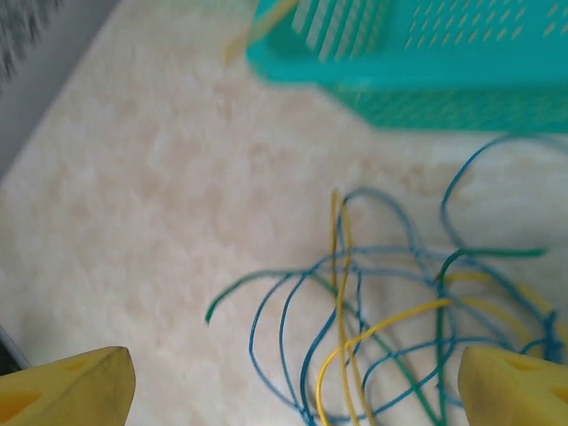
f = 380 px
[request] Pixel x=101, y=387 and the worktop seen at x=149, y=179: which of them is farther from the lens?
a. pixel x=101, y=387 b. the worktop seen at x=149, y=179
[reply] b. the worktop seen at x=149, y=179
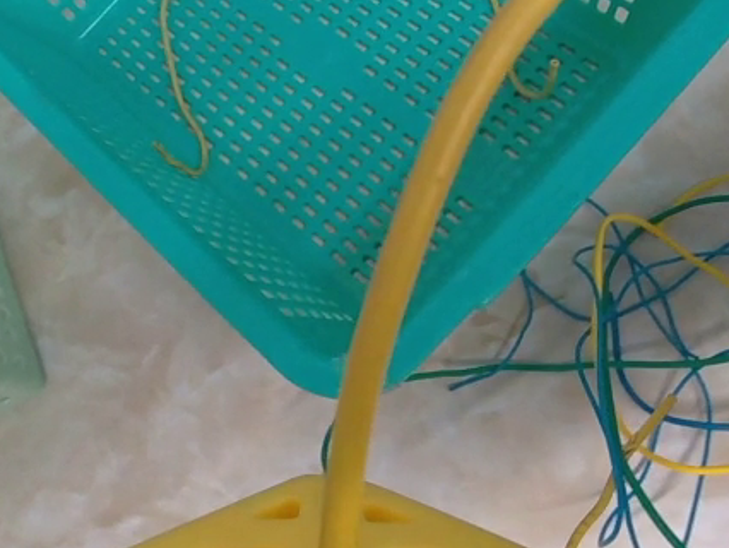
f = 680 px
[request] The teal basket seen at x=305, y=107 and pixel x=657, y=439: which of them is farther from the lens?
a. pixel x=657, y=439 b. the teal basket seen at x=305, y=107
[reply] b. the teal basket seen at x=305, y=107
